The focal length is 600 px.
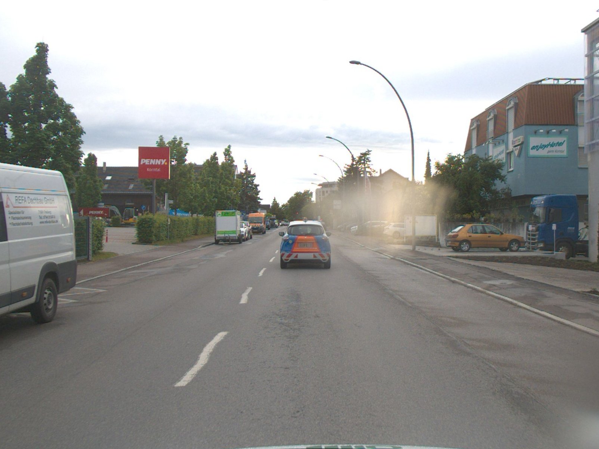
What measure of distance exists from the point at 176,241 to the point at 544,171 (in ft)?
87.8

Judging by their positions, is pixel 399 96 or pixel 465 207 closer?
pixel 399 96

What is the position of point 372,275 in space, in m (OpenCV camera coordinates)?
(2.11, 1.40, 17.41)

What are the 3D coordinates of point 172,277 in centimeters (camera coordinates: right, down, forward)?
(-381, 152, 1832)

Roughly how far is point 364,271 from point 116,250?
17282 millimetres

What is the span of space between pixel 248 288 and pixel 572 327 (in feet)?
24.4

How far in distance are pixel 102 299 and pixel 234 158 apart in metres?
66.1

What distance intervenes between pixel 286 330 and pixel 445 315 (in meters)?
3.09

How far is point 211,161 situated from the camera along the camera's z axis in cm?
6775

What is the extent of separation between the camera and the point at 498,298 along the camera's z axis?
42.2 feet

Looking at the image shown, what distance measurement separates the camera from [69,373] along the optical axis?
6.55 metres

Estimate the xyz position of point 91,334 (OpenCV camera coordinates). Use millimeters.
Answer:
(-3067, 1544, 9043)

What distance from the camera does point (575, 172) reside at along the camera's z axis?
43.3 metres

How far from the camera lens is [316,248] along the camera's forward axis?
19.5m

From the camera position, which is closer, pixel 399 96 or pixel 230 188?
pixel 399 96

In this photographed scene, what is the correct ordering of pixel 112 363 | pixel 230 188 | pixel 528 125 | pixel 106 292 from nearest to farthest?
pixel 112 363
pixel 106 292
pixel 528 125
pixel 230 188

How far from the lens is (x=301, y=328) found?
8783mm

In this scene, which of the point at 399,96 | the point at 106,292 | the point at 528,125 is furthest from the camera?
the point at 528,125

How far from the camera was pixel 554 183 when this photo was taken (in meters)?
42.6

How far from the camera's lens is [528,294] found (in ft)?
42.4

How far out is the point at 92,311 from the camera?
448 inches

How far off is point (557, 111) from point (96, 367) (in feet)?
142

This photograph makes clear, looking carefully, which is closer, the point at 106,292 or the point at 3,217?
the point at 3,217
